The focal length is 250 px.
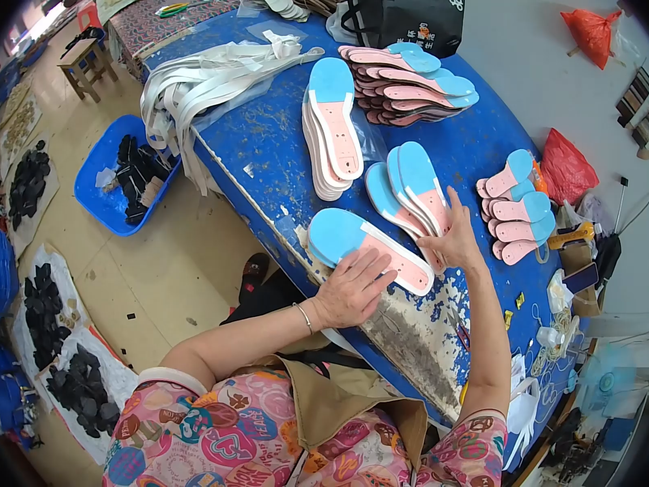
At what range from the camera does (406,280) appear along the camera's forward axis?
1.318ft

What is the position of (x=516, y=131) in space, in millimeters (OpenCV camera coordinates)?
(691, -403, 626)

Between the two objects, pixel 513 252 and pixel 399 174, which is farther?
pixel 513 252

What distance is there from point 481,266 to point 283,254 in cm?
35.9

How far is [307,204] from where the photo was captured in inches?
16.97

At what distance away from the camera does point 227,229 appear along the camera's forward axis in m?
1.053

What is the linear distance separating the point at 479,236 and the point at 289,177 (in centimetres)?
44.7

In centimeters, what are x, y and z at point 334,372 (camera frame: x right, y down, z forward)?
(2.3, 29.3, 51.3)

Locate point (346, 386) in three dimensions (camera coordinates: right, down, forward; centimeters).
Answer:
(5.1, 33.2, 50.9)

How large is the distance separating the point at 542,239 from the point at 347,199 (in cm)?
55.5

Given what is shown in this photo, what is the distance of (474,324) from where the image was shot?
0.327 meters

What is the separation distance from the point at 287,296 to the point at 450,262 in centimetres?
69.1

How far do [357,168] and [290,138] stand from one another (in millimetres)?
161

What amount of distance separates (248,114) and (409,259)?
16.39 inches

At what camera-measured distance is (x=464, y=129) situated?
0.553 meters

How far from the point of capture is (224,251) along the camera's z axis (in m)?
1.028

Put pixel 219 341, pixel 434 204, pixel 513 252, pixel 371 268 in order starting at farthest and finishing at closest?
pixel 513 252
pixel 434 204
pixel 371 268
pixel 219 341

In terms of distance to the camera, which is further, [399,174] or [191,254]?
[191,254]

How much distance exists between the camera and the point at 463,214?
15.29 inches

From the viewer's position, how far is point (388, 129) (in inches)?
19.58

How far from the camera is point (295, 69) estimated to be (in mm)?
484

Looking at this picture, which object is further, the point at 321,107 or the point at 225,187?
the point at 225,187

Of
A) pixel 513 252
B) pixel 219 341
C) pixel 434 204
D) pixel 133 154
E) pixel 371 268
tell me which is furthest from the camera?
pixel 133 154
